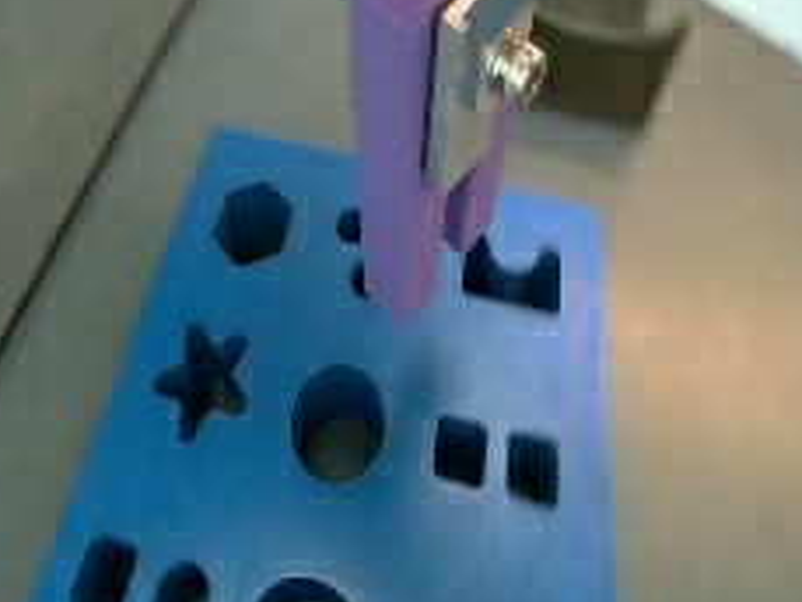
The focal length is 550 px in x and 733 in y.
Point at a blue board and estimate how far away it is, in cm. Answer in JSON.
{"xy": [478, 519], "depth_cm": 23.4}
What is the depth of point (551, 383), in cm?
26.3
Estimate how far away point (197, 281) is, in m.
0.283
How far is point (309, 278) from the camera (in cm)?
28.5
